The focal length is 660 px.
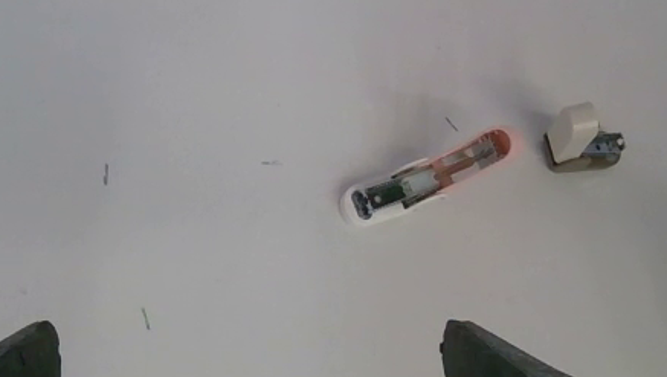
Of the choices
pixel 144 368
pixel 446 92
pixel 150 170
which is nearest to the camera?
pixel 144 368

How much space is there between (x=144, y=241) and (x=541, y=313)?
26.3cm

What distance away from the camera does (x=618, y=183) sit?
509 mm

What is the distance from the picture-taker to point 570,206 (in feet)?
1.592

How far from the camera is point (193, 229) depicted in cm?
37.8

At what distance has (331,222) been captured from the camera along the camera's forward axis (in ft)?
1.354

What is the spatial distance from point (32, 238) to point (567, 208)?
0.355 metres

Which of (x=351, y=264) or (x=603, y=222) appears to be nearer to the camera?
(x=351, y=264)

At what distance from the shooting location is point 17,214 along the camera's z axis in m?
0.343

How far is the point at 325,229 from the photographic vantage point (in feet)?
1.342

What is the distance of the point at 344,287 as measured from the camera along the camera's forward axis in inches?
15.78

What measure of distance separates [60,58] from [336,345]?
0.236 meters

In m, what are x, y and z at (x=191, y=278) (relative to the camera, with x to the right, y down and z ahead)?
(-0.081, 0.051, 0.367)

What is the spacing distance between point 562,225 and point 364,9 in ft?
0.667

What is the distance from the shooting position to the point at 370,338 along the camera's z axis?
396 mm

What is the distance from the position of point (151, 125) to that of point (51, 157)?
0.062 m

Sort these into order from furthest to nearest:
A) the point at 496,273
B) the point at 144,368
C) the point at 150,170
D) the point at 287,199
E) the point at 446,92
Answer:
the point at 446,92
the point at 496,273
the point at 287,199
the point at 150,170
the point at 144,368

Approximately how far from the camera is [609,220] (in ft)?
1.621

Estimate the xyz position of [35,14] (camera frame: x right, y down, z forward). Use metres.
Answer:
(-0.178, -0.104, 0.387)

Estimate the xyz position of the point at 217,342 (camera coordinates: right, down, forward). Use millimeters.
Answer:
(-66, 87, 360)

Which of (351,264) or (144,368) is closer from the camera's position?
(144,368)

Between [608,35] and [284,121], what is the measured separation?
0.941 feet

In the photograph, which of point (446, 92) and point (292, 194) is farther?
point (446, 92)
